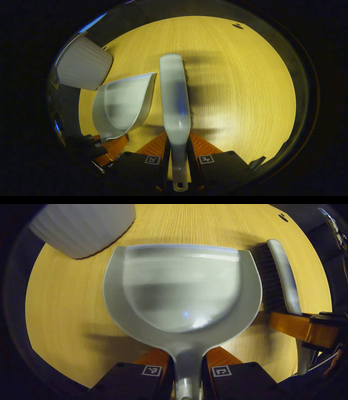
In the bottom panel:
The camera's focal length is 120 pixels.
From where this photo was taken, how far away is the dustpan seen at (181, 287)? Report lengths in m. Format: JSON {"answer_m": 0.138}
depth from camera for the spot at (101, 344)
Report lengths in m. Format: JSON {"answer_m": 0.143}
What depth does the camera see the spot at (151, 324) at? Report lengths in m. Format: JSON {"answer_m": 0.137}
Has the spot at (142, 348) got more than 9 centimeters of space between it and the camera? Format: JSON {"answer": true}
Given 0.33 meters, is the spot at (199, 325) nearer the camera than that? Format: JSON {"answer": true}
